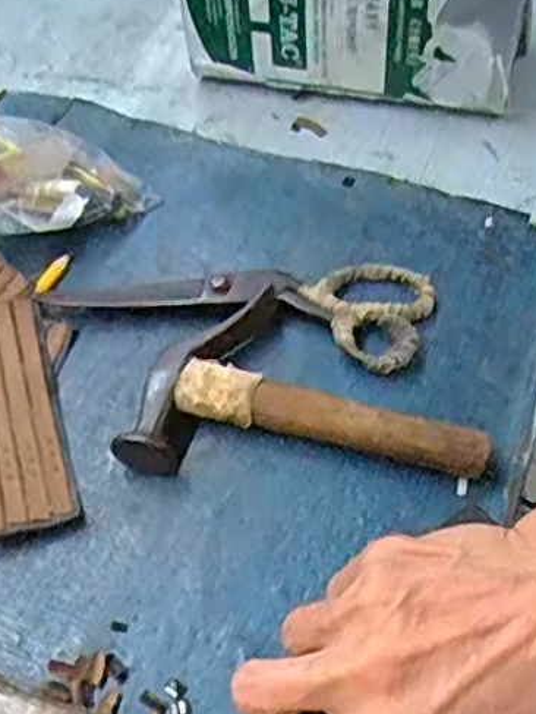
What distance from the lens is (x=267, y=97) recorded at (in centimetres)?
56.1

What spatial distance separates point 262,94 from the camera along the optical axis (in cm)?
56.2

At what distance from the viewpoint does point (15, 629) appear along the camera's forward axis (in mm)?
378

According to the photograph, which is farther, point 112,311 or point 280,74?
point 280,74

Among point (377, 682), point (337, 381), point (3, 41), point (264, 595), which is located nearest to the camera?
point (377, 682)

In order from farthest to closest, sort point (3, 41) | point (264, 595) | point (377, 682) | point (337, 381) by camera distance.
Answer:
point (3, 41) > point (337, 381) > point (264, 595) > point (377, 682)

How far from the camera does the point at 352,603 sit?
28.4cm

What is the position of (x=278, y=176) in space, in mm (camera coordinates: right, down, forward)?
(7, -113, 517)

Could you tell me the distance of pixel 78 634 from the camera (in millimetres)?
375

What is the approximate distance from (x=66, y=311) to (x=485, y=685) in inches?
12.01

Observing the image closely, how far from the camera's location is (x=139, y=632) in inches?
14.75

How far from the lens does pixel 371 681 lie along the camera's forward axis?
0.263 meters

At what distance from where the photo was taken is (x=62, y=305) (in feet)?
1.545

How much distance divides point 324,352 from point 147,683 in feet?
0.609

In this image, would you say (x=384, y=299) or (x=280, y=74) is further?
(x=280, y=74)

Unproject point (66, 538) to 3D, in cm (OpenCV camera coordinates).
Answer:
(-9.6, 8.6, 40.1)

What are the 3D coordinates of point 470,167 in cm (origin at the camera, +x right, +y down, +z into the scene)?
(12.8, -11.9, 51.8)

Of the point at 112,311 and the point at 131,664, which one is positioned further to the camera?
the point at 112,311

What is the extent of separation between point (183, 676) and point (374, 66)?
376 mm

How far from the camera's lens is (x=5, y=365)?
1.465 ft

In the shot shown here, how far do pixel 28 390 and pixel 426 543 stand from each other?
0.240 m

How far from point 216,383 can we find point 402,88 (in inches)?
9.77

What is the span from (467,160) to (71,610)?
35.1 centimetres
